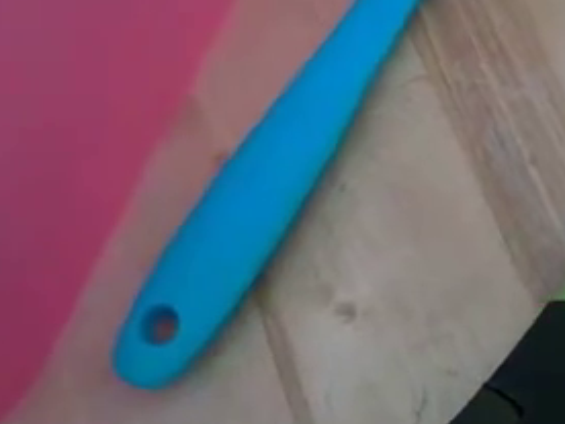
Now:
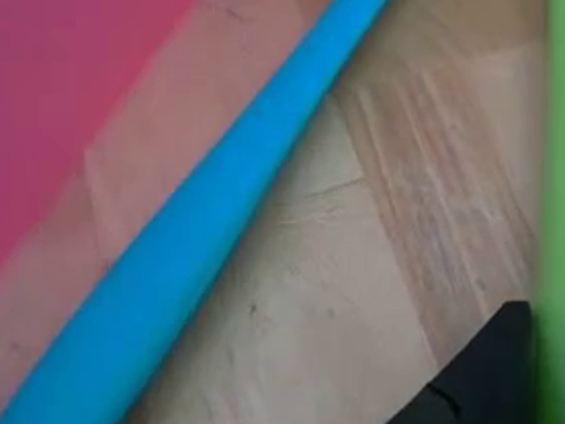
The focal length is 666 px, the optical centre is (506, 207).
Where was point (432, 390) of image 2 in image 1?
on the gripper
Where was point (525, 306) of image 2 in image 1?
on the gripper
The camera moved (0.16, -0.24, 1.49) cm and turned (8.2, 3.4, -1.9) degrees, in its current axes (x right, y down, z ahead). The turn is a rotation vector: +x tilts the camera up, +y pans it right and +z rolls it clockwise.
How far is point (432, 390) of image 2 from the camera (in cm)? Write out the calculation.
Same point in image 1: it moves with the camera, so can't triangulate
Depth by eye ≈ 7.5 cm
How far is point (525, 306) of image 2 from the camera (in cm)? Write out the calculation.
Same point in image 1: it moves with the camera, so can't triangulate
Depth by eye ≈ 10.3 cm
